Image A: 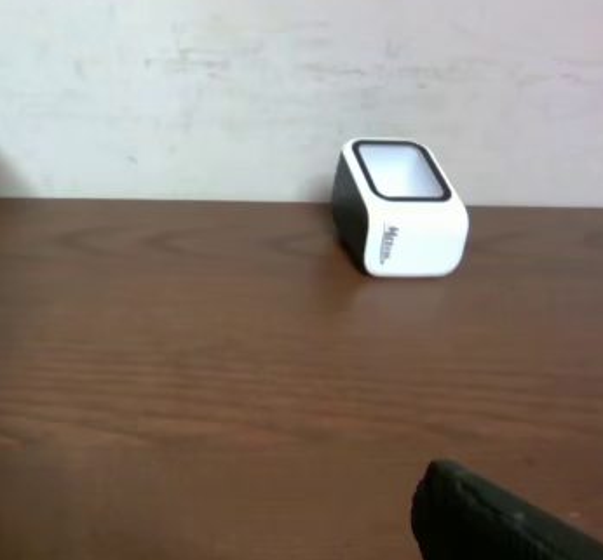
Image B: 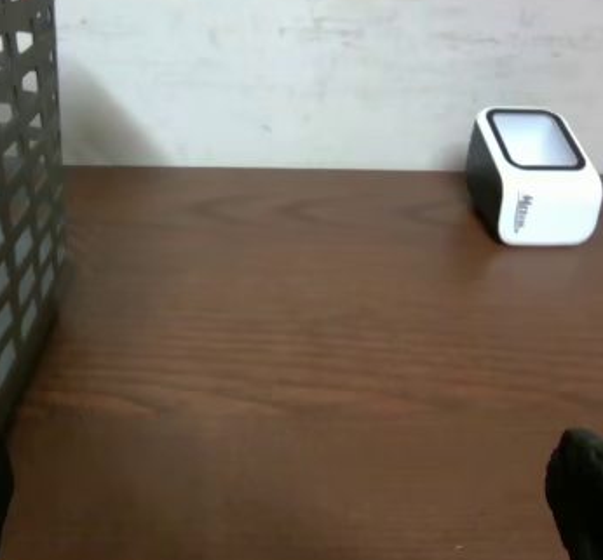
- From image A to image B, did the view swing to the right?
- no
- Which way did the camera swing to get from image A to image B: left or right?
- left
